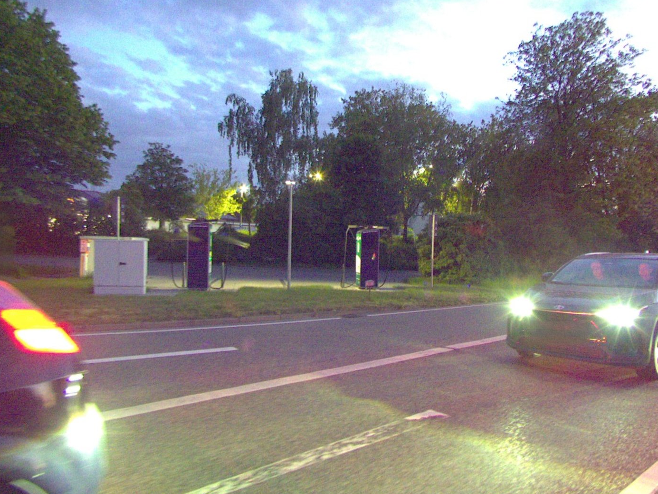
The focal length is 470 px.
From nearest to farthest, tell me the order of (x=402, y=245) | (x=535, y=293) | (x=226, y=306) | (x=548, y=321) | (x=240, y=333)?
(x=548, y=321)
(x=535, y=293)
(x=240, y=333)
(x=226, y=306)
(x=402, y=245)

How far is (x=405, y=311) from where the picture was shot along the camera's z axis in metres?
12.6

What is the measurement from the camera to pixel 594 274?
8.08m

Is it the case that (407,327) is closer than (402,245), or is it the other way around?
(407,327)

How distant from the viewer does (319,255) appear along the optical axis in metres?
34.9

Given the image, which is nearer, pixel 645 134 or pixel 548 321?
pixel 548 321

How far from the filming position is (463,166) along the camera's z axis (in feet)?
194

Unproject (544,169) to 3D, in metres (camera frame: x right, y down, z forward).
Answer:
(15.94, -5.52, 35.18)

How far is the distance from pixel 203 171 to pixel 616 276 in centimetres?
6868

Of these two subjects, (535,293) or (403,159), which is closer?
(535,293)

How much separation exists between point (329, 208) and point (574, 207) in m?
17.0

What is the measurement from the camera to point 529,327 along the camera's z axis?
635 cm

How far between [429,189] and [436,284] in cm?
2097

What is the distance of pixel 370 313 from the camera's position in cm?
1181

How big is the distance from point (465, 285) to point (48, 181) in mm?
19664

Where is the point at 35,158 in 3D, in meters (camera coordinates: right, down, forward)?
(-12.27, -3.56, 19.62)

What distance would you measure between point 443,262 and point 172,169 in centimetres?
3190

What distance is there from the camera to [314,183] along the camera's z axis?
36711 millimetres

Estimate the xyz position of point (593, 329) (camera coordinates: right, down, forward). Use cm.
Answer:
(324, 98, 580)

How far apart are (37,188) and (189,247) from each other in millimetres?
10982

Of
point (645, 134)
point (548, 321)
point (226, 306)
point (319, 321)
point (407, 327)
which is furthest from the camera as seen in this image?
point (645, 134)

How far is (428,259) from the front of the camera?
75.1 ft

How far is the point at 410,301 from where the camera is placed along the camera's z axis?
1435 centimetres
